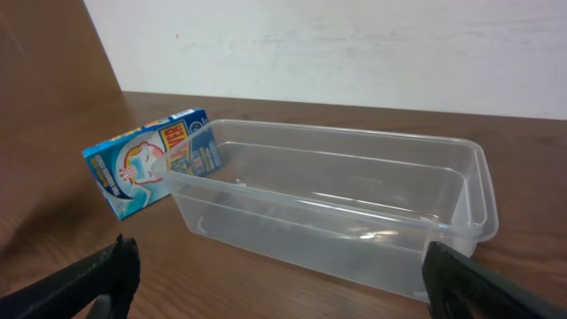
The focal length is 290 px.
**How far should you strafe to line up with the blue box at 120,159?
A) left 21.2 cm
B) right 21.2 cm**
A

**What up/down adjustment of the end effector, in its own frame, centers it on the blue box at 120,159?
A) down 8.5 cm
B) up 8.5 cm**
A

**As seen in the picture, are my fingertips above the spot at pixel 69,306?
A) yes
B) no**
A

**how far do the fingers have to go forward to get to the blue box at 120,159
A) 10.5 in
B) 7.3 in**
A

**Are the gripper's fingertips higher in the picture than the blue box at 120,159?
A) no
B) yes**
A

